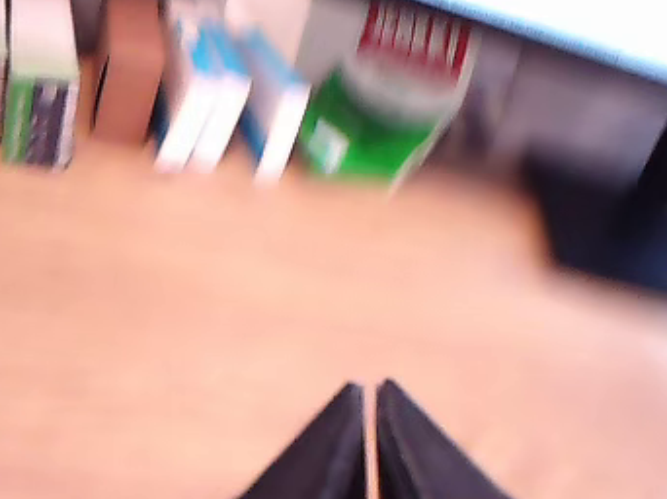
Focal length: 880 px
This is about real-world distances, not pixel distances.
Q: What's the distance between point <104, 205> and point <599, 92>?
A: 0.385 m
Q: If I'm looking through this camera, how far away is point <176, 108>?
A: 0.478 m
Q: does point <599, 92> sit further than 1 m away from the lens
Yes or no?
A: no
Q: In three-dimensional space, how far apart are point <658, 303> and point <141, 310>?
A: 0.308 m
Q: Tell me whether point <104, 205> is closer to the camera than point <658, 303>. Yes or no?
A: yes
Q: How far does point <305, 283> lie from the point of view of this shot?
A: 0.428 m
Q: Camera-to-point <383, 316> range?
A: 0.422 m
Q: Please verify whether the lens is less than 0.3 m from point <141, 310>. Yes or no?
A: no
